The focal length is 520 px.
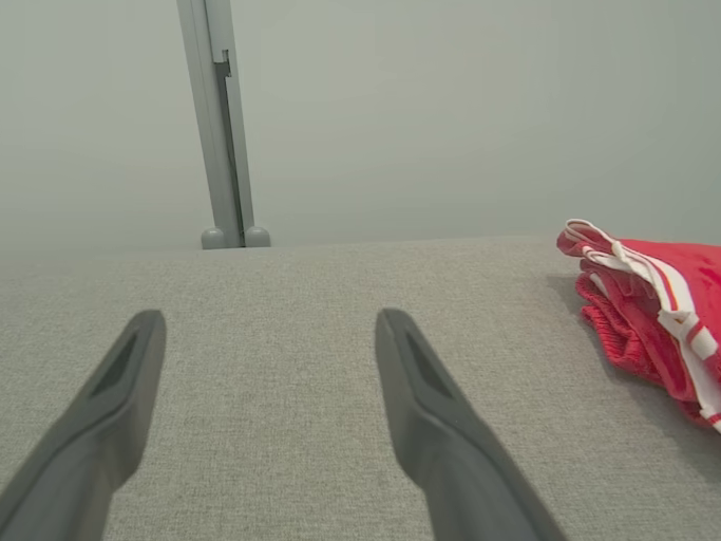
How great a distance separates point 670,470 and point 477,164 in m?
0.56

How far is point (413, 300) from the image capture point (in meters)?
0.40

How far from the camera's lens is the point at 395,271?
450mm

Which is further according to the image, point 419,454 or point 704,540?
point 704,540

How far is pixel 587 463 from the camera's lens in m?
0.28

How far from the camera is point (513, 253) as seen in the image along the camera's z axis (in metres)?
0.48

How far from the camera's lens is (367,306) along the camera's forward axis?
1.298 ft

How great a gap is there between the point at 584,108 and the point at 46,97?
2.458ft

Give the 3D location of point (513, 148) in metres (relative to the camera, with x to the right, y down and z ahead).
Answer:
(0.207, -0.170, 0.778)

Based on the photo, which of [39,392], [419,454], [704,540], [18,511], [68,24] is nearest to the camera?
[18,511]

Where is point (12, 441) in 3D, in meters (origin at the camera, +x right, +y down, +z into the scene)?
(-0.199, 0.099, 0.265)

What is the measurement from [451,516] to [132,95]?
763 mm

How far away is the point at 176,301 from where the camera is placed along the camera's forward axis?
394 millimetres

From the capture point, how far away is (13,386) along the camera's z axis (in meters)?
0.30

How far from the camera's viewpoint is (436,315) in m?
0.39

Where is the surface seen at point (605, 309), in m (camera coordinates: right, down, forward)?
(0.154, 0.025, 0.366)

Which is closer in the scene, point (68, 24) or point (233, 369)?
point (233, 369)

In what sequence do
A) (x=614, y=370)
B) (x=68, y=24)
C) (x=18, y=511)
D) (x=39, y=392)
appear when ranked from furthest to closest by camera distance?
(x=68, y=24), (x=614, y=370), (x=39, y=392), (x=18, y=511)

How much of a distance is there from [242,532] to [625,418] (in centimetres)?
21.4

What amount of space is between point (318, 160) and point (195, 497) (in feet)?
1.92

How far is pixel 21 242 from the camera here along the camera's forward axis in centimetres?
78.6

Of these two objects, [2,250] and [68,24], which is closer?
[68,24]

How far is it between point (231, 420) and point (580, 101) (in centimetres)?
66.5
